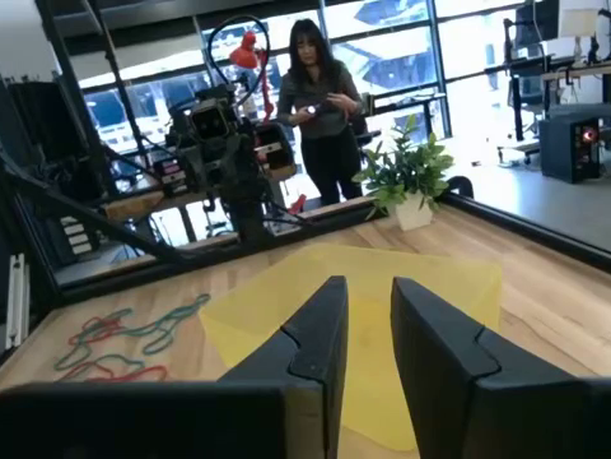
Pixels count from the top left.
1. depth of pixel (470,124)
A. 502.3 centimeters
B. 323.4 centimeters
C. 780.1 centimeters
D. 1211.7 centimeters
A
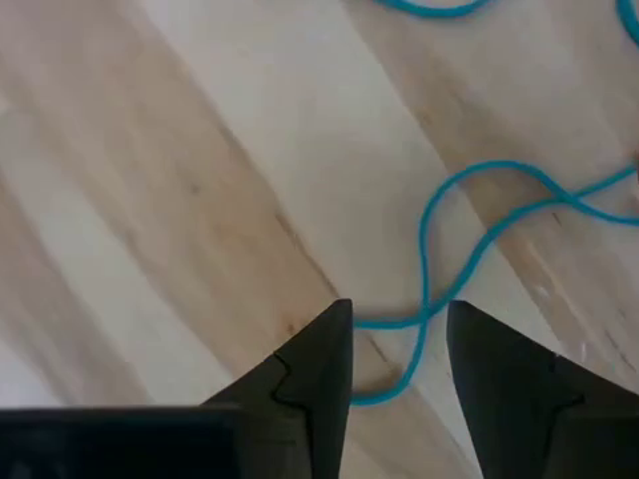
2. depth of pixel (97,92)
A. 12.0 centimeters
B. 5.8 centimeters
A
